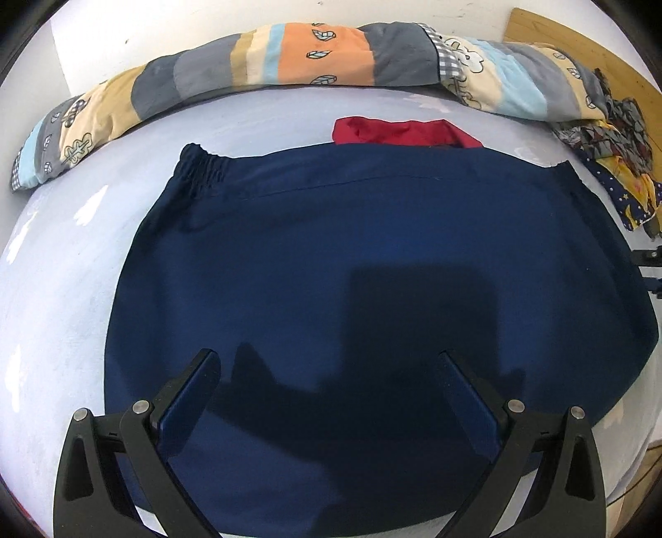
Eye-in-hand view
| larger camera distance pixel (462, 385) or pixel (429, 157) | pixel (429, 157) |
| larger camera distance pixel (354, 248) or pixel (486, 351) | pixel (354, 248) |
| larger camera distance pixel (196, 199) or pixel (420, 420) | pixel (196, 199) |
| pixel (429, 157) to pixel (196, 199) straight line (centimetres) | 21.9 |
| pixel (164, 140) z distance from camera (centimetres) | 31.4 |
| distance pixel (486, 351) to pixel (354, 248) (centimetres) | 10.5 |
